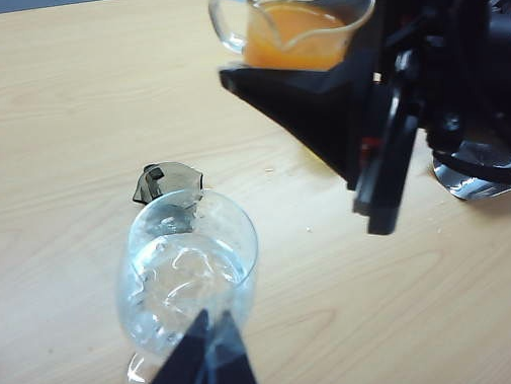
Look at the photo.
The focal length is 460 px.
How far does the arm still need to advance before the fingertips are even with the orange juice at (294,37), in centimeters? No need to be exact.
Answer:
14 centimeters
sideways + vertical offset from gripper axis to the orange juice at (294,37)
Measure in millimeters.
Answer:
right: 25 millimeters, up: 22 millimeters
